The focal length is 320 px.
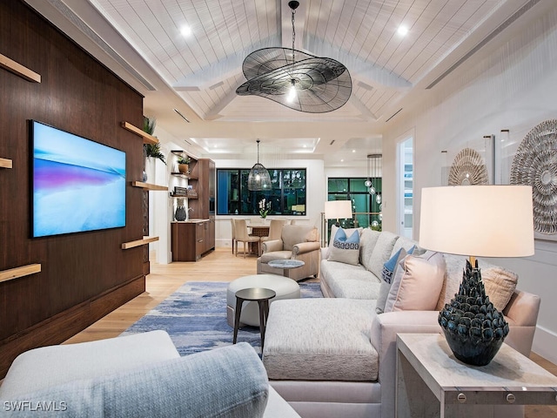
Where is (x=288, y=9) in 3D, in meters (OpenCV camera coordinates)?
(0.10, -2.01, 3.25)

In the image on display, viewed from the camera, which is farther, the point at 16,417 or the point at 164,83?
the point at 164,83

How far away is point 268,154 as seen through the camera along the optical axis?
9219mm

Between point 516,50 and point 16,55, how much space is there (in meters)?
3.94

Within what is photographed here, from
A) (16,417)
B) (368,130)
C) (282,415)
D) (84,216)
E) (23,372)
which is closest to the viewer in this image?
(16,417)

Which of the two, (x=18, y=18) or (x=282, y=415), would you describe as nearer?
(x=282, y=415)

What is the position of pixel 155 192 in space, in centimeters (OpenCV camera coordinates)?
(-251, -35, 657)

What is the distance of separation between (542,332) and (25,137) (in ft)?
13.8

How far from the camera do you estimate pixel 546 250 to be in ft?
8.25

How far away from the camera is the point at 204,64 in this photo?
3.98 meters

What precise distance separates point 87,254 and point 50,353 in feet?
6.29

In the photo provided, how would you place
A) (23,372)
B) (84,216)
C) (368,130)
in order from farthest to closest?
(368,130) → (84,216) → (23,372)

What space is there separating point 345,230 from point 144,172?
288cm

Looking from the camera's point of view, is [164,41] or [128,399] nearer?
[128,399]

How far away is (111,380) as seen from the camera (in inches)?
20.5

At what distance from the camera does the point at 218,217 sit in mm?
9352

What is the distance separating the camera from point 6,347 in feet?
7.18

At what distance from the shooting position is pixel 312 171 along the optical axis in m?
9.26

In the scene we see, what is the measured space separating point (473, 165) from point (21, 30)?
13.4 ft

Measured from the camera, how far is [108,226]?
3350 millimetres

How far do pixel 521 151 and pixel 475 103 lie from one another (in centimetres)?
92

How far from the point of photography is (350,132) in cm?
616

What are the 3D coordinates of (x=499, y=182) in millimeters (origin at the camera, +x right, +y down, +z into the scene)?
(2053, -247, 3002)
